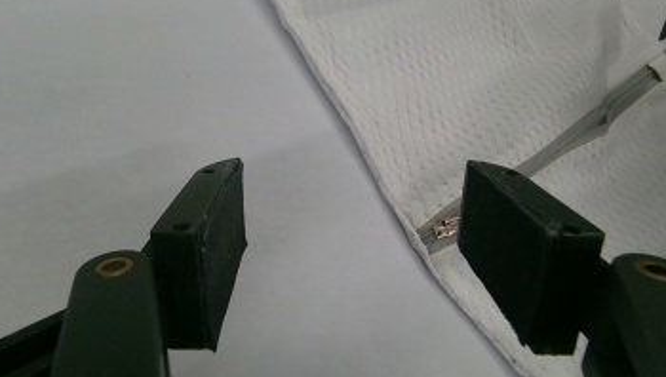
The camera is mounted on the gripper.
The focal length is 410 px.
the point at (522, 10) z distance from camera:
10.3 inches
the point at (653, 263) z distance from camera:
2.8 inches
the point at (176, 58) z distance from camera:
6.2 inches
